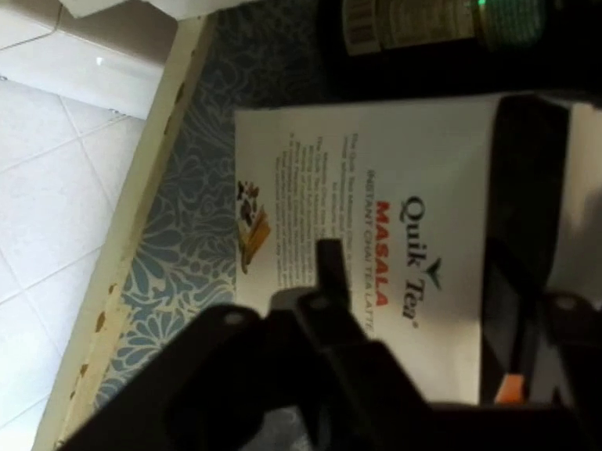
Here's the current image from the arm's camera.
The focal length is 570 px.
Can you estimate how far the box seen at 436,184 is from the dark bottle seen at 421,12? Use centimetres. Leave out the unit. 9
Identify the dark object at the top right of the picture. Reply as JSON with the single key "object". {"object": "bottle"}
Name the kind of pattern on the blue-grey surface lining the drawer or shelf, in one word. Floral
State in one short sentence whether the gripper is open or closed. The gripper appears to be open.
